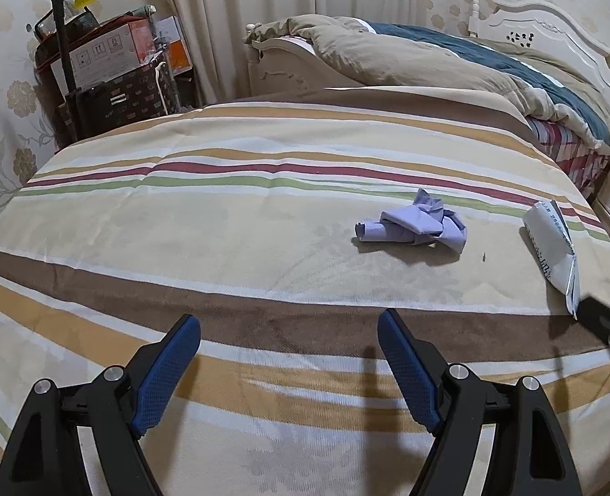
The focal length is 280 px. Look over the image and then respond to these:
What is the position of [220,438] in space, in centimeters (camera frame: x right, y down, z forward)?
(-3.5, 8.3, 9.6)

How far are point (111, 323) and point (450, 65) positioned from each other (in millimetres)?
569

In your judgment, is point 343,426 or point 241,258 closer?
point 343,426

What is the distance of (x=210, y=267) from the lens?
15.7 centimetres

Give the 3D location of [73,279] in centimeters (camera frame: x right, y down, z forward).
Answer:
(-16.5, 2.4, 14.8)

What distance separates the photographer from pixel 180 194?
203mm

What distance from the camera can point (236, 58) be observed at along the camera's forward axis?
145.5cm

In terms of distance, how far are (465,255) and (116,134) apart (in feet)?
1.378

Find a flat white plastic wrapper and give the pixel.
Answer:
(553, 246)

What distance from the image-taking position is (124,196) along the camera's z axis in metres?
0.205

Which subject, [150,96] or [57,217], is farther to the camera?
[150,96]

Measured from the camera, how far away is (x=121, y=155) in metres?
0.258

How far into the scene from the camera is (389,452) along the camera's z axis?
92 mm

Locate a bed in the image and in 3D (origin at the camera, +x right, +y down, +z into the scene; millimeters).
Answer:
[443, 59], at (259, -337, 376)

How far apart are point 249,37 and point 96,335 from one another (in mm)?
1506

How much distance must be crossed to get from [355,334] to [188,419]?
89 millimetres

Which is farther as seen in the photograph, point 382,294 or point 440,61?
point 440,61

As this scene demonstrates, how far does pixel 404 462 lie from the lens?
8.8 cm

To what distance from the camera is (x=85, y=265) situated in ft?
0.512

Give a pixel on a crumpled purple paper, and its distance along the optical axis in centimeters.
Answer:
[413,225], 15.0 centimeters

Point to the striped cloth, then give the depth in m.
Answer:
[192, 220], 0.184 m
